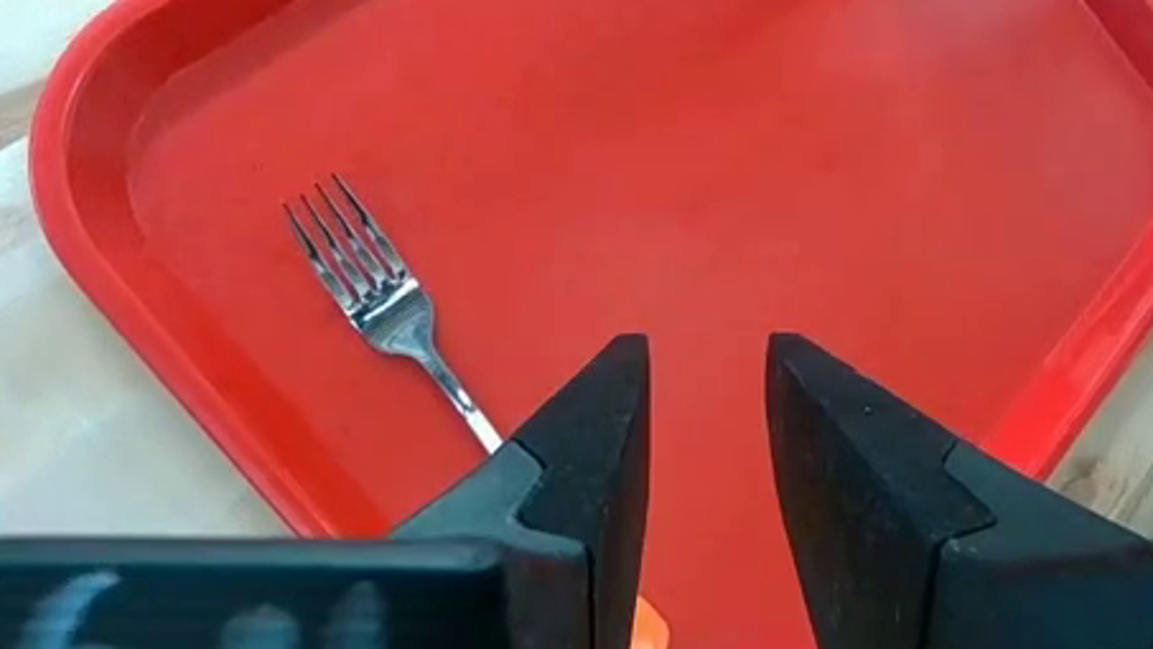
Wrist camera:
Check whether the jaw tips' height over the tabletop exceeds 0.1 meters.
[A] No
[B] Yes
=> B
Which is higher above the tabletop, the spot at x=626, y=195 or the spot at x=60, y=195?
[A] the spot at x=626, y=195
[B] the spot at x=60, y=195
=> B
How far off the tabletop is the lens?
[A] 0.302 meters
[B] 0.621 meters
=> A
